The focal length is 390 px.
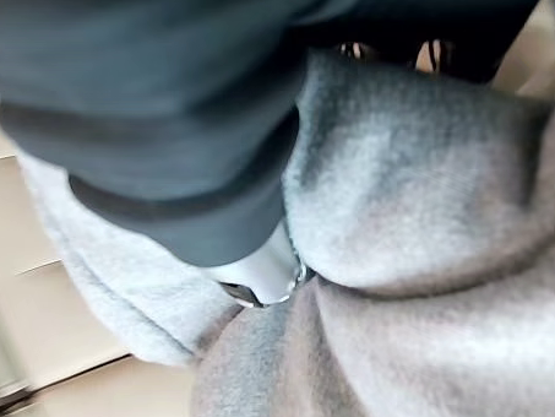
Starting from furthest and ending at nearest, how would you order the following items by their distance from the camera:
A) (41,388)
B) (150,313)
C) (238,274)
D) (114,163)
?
1. (41,388)
2. (150,313)
3. (238,274)
4. (114,163)

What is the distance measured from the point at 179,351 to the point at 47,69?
0.088 m

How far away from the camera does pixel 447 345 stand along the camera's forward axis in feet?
0.258

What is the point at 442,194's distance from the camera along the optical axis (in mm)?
79

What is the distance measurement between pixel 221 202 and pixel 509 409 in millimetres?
74

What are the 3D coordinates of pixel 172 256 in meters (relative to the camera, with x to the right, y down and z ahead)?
(-0.025, 0.012, 0.094)

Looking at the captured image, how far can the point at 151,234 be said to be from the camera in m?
0.079

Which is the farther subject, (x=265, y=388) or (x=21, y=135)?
(x=265, y=388)

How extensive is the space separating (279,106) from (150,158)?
0.90 inches

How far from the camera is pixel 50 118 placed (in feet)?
0.202

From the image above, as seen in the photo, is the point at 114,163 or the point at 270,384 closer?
the point at 114,163

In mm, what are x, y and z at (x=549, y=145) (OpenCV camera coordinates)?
(57, -13, 80)

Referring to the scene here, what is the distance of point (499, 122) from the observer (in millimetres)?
80

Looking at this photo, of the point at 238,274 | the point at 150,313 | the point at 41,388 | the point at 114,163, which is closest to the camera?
the point at 114,163

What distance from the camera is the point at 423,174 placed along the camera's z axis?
79 mm

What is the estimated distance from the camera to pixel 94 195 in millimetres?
74

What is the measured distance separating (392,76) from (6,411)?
878 mm

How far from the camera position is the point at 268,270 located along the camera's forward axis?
0.282ft

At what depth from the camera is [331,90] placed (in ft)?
0.260

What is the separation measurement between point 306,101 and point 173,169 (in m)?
0.031

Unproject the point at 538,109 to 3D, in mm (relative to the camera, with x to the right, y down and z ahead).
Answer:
(55, -21, 81)

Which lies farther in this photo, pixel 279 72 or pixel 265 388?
pixel 265 388
